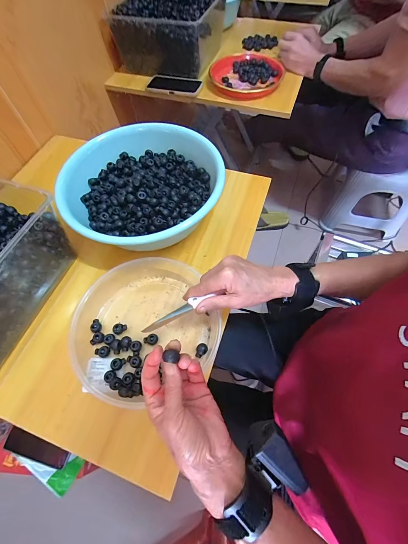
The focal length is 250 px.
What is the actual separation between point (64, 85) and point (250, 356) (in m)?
0.82

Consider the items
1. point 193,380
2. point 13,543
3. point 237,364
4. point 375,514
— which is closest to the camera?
point 375,514

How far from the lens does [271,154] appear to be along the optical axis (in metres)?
1.30

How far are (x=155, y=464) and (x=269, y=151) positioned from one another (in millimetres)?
1344

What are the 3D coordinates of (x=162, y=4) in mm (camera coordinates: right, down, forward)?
(-120, -777, 731)

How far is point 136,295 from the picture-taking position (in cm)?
44.7

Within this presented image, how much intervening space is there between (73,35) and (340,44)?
2.477ft

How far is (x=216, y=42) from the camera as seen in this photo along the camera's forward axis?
84.7cm

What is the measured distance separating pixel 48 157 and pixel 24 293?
0.46 m

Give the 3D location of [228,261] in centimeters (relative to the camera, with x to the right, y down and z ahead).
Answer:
(3.3, -1.4, 34.1)

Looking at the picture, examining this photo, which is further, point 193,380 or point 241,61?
point 241,61

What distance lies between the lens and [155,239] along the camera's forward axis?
395 mm

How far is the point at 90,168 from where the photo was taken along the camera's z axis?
1.685 ft

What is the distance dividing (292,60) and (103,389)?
0.96 m

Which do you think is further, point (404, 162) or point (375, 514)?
point (404, 162)

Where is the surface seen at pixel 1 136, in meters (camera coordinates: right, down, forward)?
(-0.453, -0.302, 0.562)

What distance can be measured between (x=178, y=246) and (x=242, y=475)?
363mm

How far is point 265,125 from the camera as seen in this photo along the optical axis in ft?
3.61

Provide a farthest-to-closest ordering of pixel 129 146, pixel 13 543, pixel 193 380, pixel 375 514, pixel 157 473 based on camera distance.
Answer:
pixel 13 543 > pixel 129 146 > pixel 157 473 > pixel 193 380 > pixel 375 514

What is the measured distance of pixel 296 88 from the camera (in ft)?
2.62

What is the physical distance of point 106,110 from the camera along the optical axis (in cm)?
81.9

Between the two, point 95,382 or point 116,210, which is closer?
point 95,382

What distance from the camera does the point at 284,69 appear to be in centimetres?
75.1
